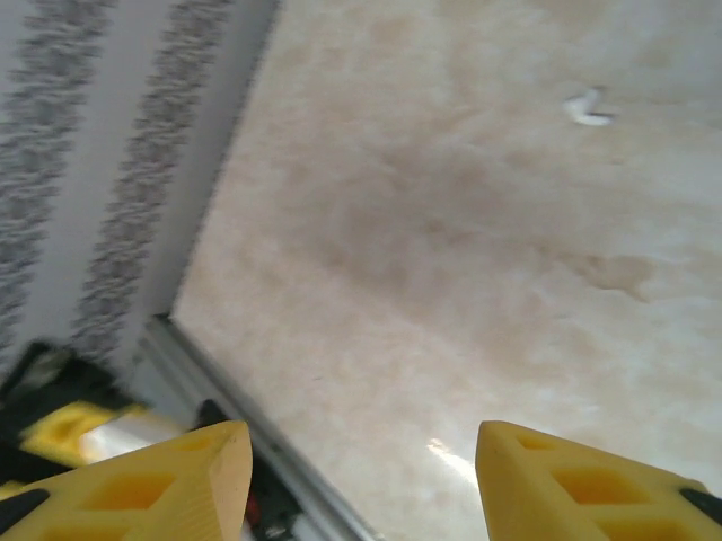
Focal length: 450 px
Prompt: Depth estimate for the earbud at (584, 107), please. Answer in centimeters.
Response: Maybe 31.9cm.

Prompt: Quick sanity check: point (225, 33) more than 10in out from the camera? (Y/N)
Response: Y

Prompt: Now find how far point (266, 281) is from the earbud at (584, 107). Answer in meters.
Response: They're about 0.367m apart.

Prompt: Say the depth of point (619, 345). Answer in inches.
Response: It's 11.2in away.

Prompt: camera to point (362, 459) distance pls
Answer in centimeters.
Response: The depth is 40.1cm.

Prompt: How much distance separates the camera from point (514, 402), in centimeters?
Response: The depth is 32.2cm.

